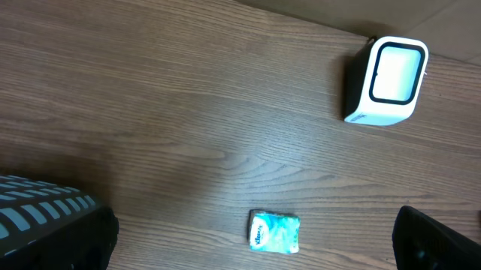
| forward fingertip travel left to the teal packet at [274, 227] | 19.5 centimetres. |
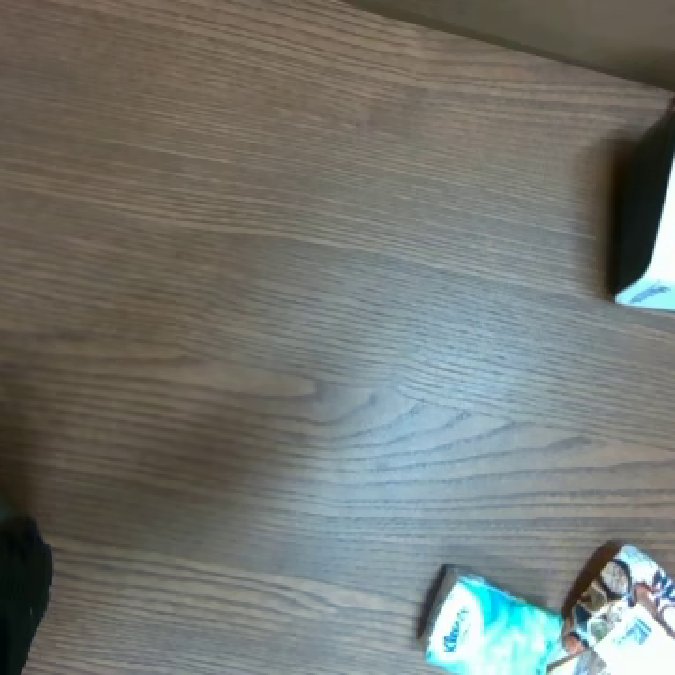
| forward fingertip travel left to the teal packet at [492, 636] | 17.5 centimetres. |
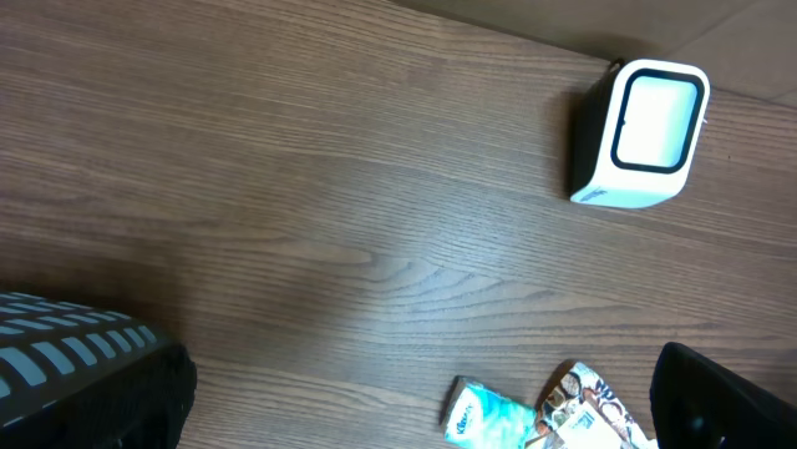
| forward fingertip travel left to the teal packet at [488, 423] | 17.5 centimetres. |
